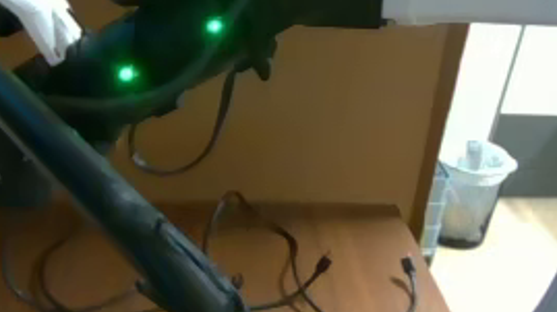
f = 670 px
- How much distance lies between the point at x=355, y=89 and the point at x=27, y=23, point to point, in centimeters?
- Roughly 63.5 cm in a straight line.
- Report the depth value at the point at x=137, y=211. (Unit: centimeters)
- Looks like 7.5 cm.
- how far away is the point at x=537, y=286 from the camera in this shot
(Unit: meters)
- Approximately 2.346 m.
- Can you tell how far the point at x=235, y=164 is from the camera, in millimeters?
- Estimated at 1007 mm.
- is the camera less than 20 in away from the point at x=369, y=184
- no
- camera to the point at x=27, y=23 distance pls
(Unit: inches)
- Its depth is about 15.2 in.
